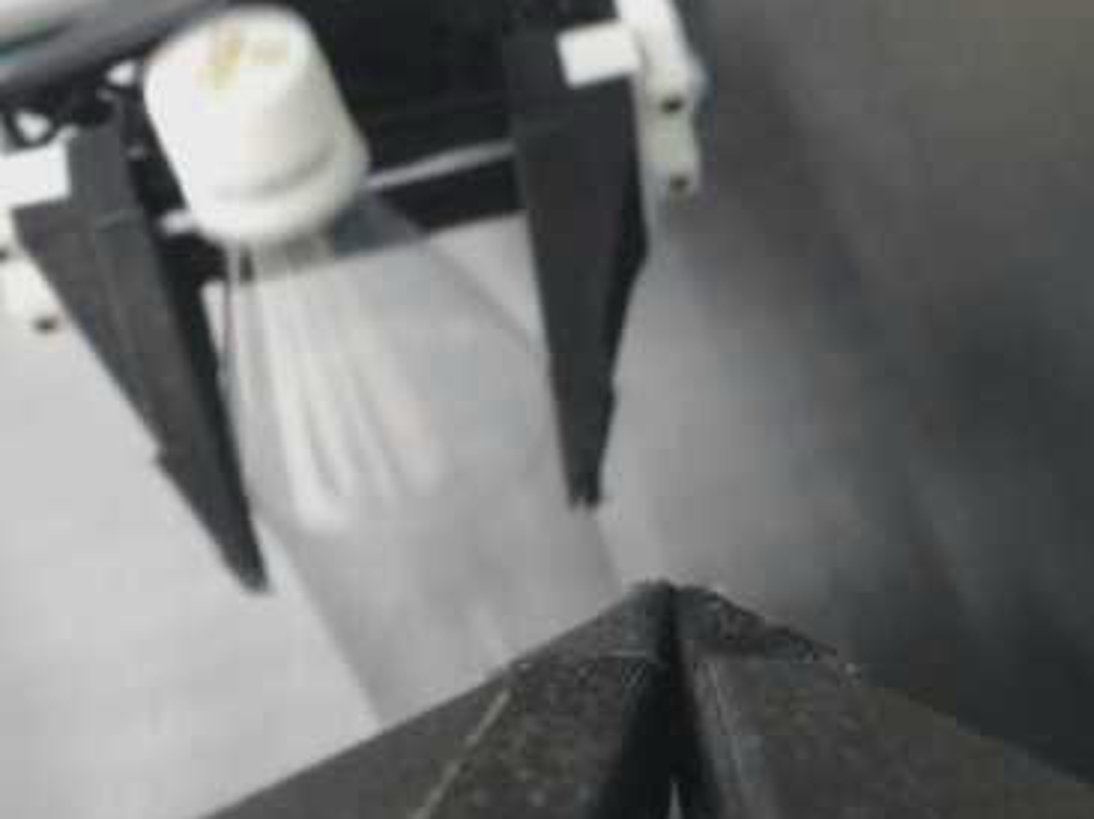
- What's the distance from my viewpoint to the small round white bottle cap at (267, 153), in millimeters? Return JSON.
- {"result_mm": 339}
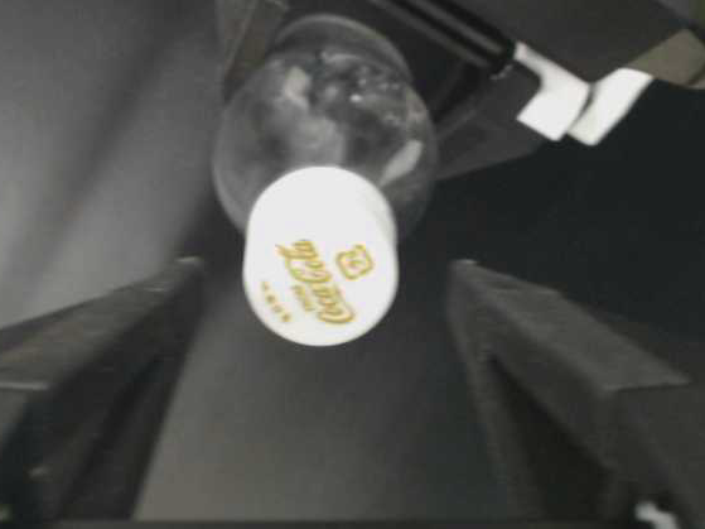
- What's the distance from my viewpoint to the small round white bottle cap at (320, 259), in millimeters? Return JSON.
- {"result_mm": 162}
